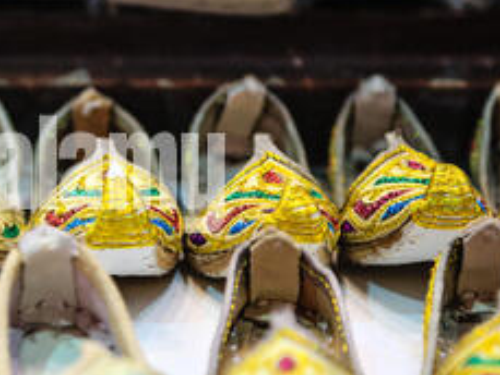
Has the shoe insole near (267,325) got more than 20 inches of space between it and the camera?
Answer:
Yes.
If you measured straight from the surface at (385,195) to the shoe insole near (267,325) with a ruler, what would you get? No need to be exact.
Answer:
4 inches.
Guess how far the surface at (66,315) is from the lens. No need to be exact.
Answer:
32 inches.
